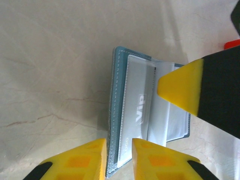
gripper lateral delta to the silvery credit card at (137, 112): 1.7 cm right.
